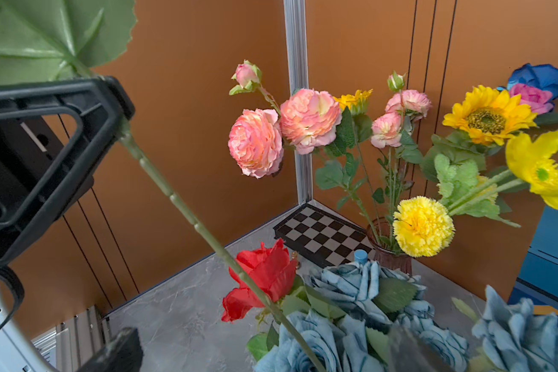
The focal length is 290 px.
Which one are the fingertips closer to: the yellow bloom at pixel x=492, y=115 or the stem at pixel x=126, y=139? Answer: stem
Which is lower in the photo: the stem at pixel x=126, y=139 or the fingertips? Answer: the fingertips
